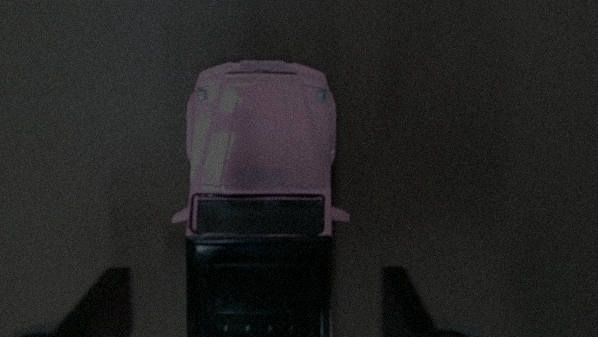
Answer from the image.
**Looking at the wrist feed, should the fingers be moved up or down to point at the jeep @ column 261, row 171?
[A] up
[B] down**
[A] up

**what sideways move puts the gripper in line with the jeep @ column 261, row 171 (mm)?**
right 2 millimeters

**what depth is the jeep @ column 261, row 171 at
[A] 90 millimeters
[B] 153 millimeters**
[B] 153 millimeters

